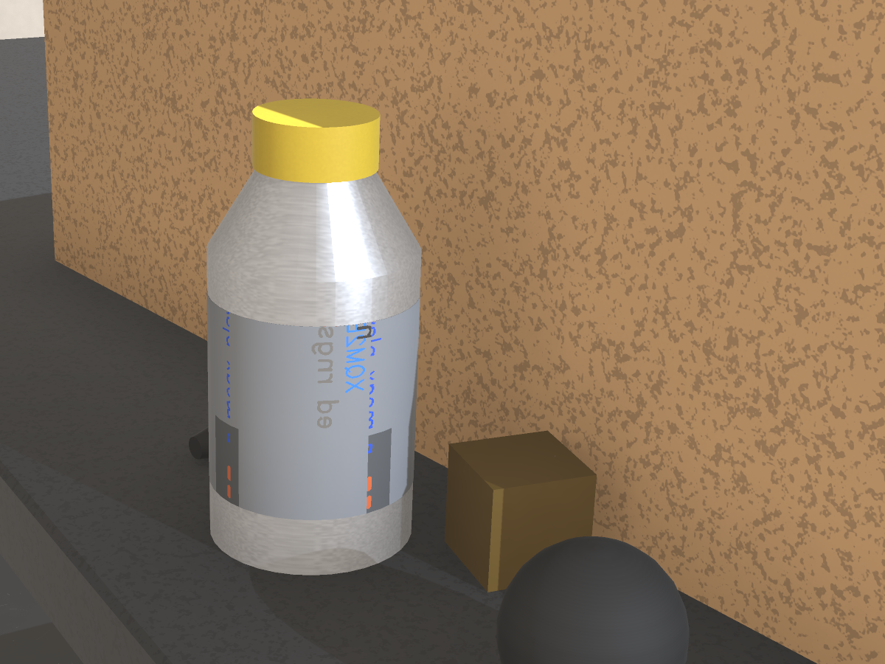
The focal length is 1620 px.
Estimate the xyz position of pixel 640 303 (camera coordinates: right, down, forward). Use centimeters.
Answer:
(4.7, -0.7, 38.5)

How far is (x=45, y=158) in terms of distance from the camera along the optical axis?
752 mm

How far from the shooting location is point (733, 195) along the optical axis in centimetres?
35.7

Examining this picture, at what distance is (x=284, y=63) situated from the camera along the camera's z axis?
1.559 ft

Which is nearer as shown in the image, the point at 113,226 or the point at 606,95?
the point at 606,95

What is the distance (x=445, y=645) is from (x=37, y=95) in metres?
0.586

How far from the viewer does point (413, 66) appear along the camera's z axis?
431mm

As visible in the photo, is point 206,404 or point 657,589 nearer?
point 657,589

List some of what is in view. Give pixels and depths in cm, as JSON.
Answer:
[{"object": "cube", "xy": [514, 502], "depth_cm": 38.5}]

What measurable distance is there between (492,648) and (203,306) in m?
0.209

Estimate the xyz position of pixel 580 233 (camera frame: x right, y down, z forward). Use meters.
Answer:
(0.034, -0.024, 0.396)

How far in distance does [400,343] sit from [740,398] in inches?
3.18

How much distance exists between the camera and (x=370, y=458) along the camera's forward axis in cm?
39.0

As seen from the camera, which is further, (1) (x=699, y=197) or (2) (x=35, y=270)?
(2) (x=35, y=270)

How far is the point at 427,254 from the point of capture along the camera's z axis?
1.453 ft

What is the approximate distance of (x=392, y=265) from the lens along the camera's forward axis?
37.8 cm

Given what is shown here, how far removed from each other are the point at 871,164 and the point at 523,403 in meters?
0.128

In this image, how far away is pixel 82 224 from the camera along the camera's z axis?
1.939 ft
